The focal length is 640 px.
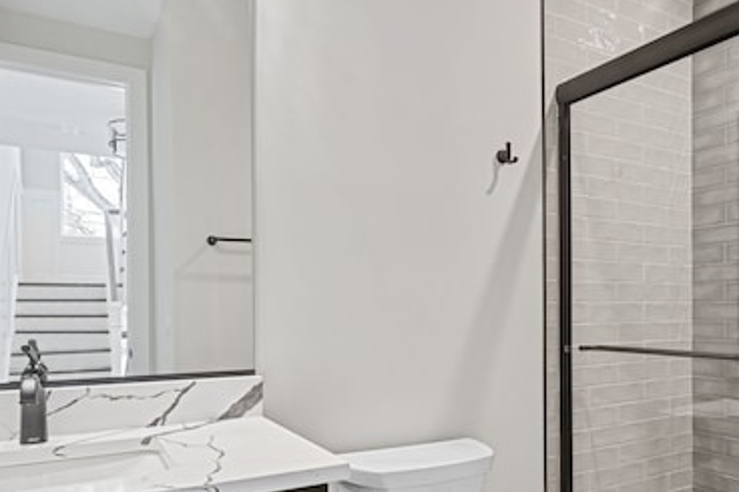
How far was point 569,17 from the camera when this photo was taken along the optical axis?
2168mm

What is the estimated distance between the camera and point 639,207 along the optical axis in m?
2.10

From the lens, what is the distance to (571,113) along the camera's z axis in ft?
6.83

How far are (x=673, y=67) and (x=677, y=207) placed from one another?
0.45 meters

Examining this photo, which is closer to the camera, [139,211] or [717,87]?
[139,211]

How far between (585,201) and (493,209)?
14.1 inches

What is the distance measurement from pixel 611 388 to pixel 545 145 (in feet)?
2.73

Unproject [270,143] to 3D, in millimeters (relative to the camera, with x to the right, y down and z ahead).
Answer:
(-236, -243, 1619)

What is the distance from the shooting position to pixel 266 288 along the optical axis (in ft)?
5.17

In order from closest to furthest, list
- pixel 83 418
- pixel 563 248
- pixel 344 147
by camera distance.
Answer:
pixel 83 418
pixel 344 147
pixel 563 248

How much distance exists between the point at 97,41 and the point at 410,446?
4.00ft

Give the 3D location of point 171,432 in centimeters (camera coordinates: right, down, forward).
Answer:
(-41, 39, 135)

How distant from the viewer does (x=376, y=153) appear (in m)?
1.76

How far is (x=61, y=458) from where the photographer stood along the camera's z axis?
3.90ft

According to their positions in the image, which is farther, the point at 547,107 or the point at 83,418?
the point at 547,107

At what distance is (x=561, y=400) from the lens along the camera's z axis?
2018 millimetres

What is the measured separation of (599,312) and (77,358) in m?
1.52

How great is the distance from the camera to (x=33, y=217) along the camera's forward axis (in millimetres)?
1409

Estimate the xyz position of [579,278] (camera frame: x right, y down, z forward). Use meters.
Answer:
(0.69, 0.11, 2.06)

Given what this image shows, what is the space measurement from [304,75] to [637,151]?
1.12 metres

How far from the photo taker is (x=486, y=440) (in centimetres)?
188

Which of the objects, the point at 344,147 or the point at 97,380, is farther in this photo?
the point at 344,147

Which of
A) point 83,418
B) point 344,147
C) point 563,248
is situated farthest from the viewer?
point 563,248
